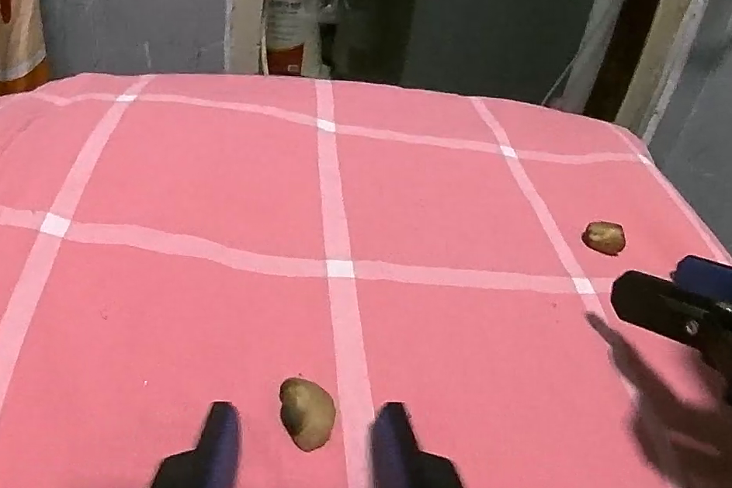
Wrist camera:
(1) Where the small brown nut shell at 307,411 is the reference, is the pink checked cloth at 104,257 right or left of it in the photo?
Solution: left
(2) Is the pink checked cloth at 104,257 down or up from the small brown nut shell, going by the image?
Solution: up
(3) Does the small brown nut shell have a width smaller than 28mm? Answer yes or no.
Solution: yes
